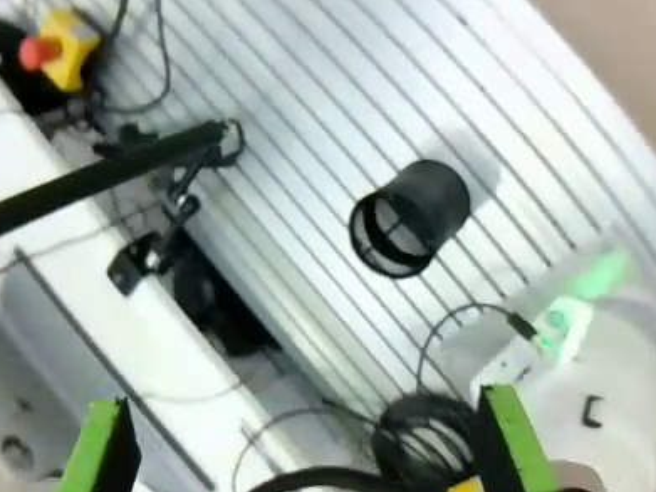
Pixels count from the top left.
Tell me how far into the scene pixel 509,269 sits, measured from the camera. Answer: 57.3cm
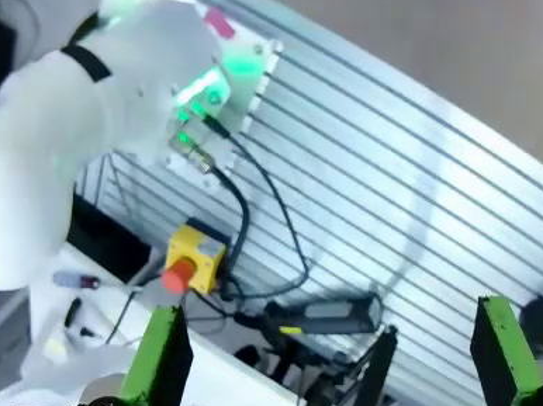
Tell me how far into the scene pixel 336,391 sits, measured from the camera. Answer: 71.6cm
